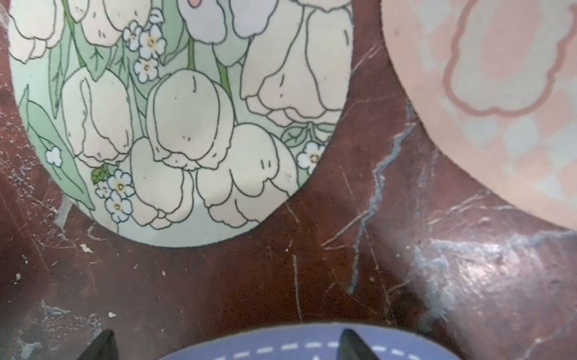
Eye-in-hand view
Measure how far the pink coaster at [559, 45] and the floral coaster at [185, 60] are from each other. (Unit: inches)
5 inches
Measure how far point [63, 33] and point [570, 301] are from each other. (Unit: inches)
10 inches
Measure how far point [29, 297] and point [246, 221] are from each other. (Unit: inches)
7 inches
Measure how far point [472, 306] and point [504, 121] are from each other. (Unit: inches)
3 inches
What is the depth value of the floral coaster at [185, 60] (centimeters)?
15 centimeters
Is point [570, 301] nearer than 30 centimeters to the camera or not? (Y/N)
Y
